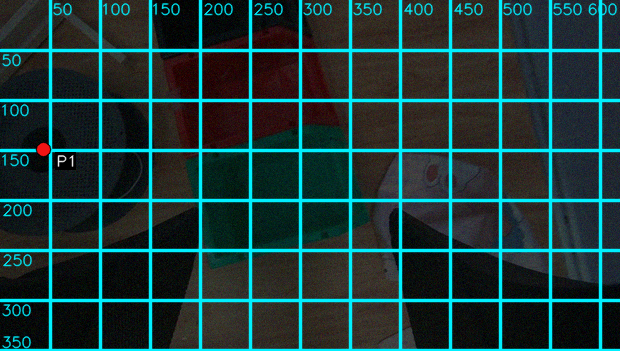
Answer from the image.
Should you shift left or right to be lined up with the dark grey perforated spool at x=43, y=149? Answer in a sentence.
Relative to the gripper, the dark grey perforated spool at x=43, y=149 is on the left.

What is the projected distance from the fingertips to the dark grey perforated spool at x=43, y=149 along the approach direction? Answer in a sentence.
The forward distance from the fingertips along the gripper's axis to the dark grey perforated spool at x=43, y=149 is 19.4 centimeters.

